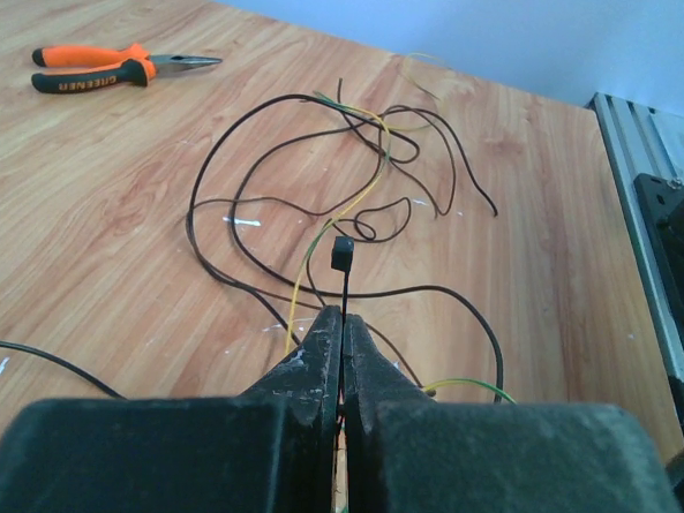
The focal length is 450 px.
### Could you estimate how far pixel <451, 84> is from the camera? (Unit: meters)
0.538 m

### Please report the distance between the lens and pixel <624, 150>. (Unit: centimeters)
50.4 cm

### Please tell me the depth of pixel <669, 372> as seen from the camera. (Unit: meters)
0.284 m

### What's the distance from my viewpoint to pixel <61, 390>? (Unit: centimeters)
21.1 cm

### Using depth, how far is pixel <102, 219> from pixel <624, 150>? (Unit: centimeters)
52.9 cm

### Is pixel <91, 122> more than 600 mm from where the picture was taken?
no

